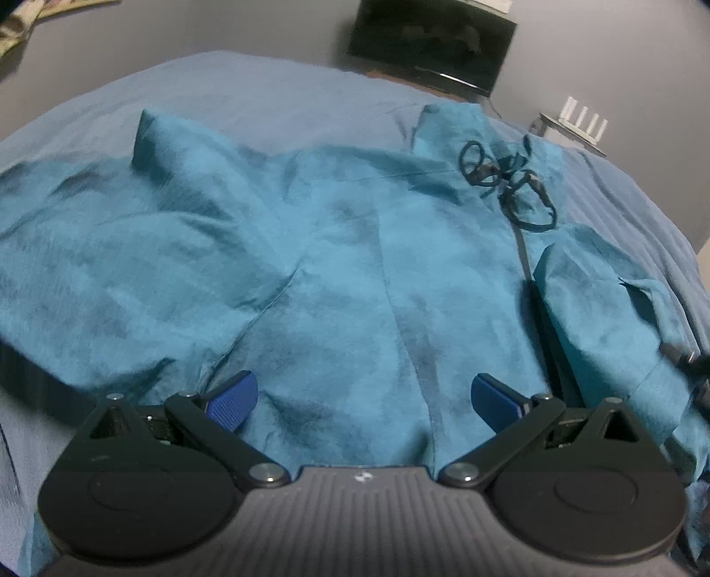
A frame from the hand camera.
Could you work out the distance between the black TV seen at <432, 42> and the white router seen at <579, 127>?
around 1.00 m
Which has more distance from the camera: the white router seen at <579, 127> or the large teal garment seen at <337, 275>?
the white router
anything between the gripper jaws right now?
no, nothing gripped
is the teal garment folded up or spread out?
It's spread out on the bed, with some wrinkles and bunching.
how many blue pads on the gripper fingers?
two
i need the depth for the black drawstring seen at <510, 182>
around 0.45 m
